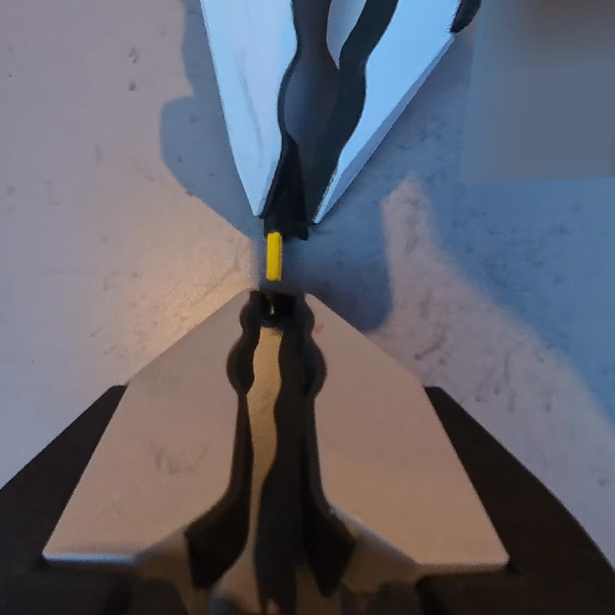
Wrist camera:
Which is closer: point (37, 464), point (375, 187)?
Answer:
Point (37, 464).
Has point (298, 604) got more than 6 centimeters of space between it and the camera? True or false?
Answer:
True.
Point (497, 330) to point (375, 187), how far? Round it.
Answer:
7 centimeters.
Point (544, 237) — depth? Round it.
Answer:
19 centimeters.
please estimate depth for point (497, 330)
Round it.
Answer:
17 centimeters.
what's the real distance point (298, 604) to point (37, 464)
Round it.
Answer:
9 centimeters.
